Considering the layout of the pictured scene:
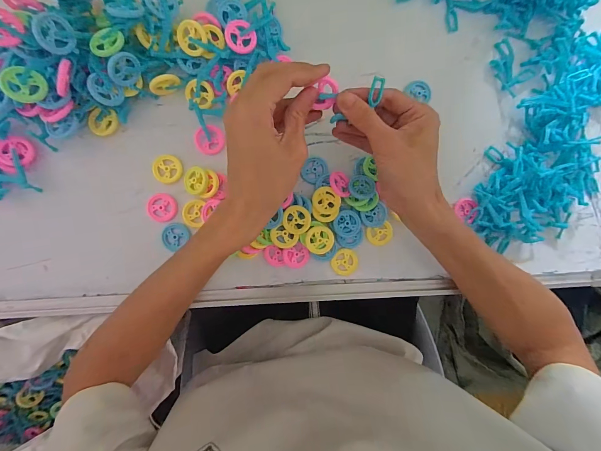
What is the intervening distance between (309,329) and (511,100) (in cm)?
37.6

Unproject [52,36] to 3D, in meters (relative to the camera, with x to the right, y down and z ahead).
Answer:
(-0.203, -0.154, 0.243)

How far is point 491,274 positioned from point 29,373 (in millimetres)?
467

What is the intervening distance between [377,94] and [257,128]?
113 mm

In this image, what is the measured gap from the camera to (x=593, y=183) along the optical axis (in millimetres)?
360

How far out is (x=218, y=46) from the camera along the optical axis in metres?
0.30

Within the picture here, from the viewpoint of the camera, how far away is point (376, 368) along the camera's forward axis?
14.26 inches

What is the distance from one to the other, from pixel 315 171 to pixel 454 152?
0.16 m

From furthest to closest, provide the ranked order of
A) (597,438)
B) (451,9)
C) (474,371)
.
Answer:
(474,371), (451,9), (597,438)

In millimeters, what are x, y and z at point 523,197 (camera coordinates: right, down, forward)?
(241, -30, 330)

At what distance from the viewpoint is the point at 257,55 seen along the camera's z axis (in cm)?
29.9

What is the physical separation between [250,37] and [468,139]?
0.867 ft

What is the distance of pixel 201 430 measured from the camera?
0.907 feet

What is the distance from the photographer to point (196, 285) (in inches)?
10.24

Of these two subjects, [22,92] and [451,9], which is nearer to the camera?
[22,92]

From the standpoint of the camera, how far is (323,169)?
1.084ft

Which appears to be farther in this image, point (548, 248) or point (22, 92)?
point (548, 248)

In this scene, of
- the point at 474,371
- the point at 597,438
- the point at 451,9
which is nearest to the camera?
the point at 597,438

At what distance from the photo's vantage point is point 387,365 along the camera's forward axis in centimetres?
36.1

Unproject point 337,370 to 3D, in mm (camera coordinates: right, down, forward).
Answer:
(45, 176, 373)

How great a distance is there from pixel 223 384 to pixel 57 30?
379 mm

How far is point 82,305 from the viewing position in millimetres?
317

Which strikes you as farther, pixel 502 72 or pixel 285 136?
pixel 502 72
